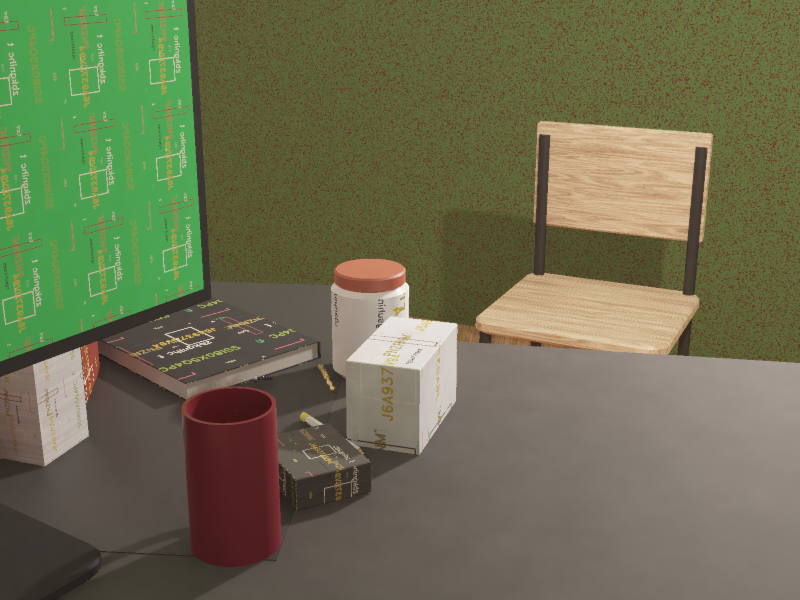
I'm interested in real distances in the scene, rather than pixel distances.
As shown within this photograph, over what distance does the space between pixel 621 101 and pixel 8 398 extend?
2695mm

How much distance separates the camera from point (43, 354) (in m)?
0.804

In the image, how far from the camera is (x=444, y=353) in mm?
1008

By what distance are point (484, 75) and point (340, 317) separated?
2529 mm

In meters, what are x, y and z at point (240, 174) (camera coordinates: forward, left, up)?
(4.006, 0.585, 0.460)

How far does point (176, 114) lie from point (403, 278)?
31.9cm

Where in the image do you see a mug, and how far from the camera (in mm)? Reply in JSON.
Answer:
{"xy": [232, 475], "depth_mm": 768}

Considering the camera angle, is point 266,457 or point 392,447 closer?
point 266,457

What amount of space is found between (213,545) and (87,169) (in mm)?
290

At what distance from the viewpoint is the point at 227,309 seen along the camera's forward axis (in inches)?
49.90

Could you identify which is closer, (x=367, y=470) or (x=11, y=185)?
(x=11, y=185)

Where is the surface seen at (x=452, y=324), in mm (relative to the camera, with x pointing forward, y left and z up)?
(1041, -50, -23)

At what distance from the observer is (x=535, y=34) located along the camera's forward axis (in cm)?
338.5

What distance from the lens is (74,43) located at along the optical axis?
0.775 m

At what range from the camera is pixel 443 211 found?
3.697 m

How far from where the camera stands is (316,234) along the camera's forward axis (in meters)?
3.941

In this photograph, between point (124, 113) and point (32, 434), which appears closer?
point (124, 113)

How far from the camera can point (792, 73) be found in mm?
3101
